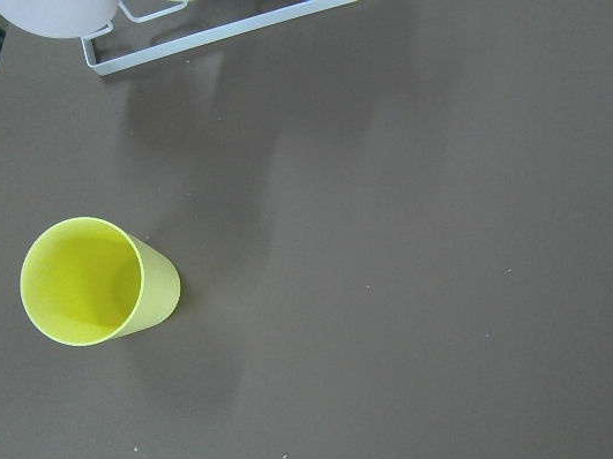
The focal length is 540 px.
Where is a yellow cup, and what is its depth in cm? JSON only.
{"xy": [97, 279], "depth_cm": 37.5}
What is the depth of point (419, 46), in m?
0.396
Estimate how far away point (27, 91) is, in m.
0.414
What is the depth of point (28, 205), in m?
0.406
